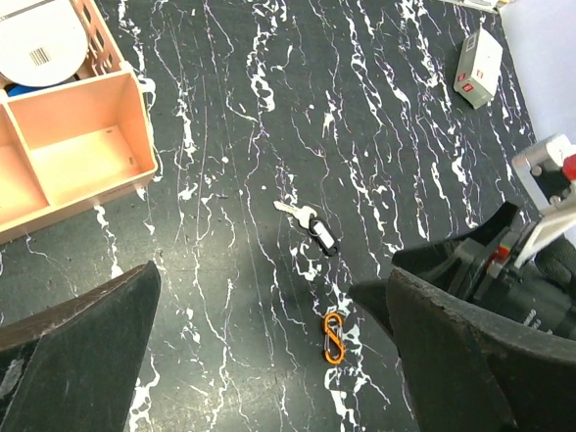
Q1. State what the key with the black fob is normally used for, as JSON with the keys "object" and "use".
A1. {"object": "key", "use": "opening a lock"}

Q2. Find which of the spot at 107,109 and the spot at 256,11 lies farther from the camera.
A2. The spot at 256,11.

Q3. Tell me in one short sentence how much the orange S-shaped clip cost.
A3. I can't tell the clip's price from a photo.

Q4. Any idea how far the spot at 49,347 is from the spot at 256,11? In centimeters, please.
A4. Approx. 45.8 centimeters.

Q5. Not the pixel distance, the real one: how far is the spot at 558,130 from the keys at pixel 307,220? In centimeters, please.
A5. Approx. 57.3 centimeters.

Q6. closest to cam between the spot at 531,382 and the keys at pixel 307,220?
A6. The spot at 531,382.

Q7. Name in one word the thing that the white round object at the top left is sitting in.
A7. Tray

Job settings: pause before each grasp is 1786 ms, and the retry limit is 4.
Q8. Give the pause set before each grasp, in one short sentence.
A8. The pause before each grasp is 1786 ms.

